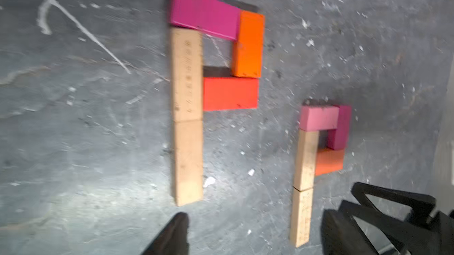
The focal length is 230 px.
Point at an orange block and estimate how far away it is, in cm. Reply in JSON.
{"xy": [248, 45], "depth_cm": 22.5}
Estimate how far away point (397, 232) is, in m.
0.194
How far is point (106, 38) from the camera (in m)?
0.173
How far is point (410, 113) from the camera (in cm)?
47.8
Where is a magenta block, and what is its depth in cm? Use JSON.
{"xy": [339, 135], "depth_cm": 32.7}
